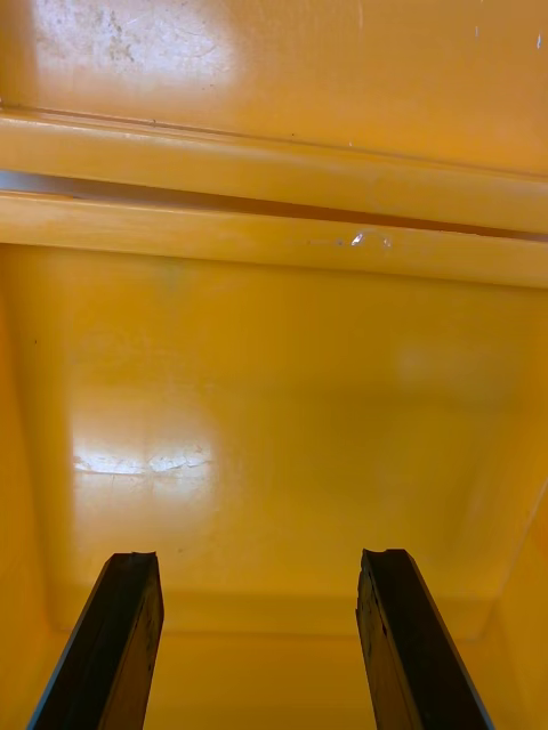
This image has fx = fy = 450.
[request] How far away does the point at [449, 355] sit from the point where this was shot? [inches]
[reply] 9.0 inches
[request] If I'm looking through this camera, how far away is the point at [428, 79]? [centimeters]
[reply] 18.0 centimeters
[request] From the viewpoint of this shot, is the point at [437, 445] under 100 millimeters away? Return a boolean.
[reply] false
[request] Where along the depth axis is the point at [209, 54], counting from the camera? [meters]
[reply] 0.174 meters
